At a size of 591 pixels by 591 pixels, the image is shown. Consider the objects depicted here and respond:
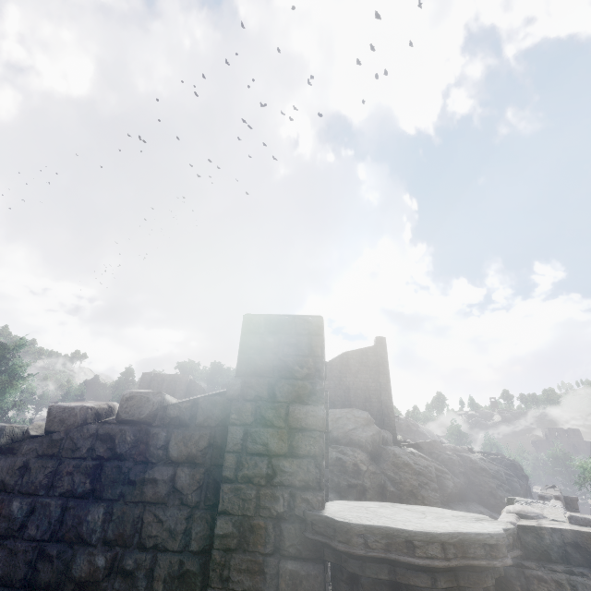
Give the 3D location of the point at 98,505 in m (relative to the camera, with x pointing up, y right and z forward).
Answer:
(-2.84, -2.67, 4.00)

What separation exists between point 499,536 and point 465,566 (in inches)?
16.1

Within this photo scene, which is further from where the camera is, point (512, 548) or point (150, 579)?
point (150, 579)

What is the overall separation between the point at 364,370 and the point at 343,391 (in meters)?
3.70

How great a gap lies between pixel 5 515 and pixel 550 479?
9822 cm

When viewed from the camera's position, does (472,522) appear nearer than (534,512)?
Yes

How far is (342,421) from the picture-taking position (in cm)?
2964

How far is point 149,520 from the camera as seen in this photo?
3.86 meters

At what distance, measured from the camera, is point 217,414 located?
4.40 meters

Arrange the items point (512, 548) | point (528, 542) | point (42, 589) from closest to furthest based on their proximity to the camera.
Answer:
point (512, 548)
point (528, 542)
point (42, 589)

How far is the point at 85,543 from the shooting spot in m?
3.82

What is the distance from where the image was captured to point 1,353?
26.4 meters

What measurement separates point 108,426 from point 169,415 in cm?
95

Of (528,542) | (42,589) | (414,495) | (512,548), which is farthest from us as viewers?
(414,495)

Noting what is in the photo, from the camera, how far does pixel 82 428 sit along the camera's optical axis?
450 cm

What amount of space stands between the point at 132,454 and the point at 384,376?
35.8 metres

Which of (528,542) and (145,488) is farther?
(145,488)

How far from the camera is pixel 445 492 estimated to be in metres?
25.5

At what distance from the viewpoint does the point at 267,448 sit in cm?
388

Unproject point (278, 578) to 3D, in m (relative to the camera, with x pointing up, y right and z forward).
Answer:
(-3.12, -0.19, 3.26)

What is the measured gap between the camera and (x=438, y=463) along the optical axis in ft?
89.8

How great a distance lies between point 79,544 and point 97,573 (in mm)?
437

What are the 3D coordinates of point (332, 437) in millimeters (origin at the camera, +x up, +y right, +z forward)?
(-13724, 3621, 28609)
